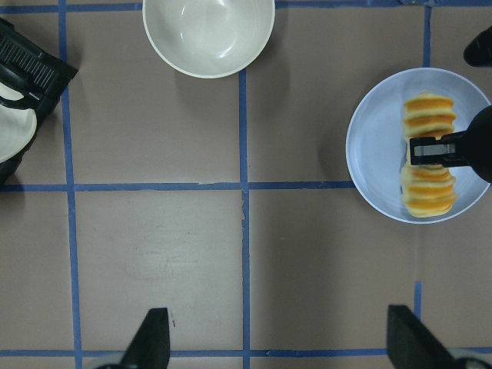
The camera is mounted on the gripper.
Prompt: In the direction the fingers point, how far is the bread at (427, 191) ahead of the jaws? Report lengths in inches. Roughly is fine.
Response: 11 inches or so.

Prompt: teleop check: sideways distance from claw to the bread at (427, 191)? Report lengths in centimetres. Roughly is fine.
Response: 21 centimetres right, approximately.

